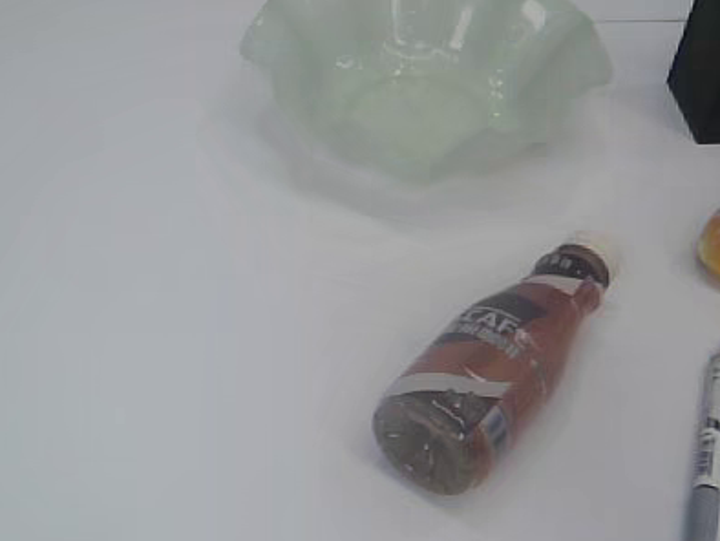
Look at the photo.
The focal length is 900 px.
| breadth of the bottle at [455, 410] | 0.052 metres |
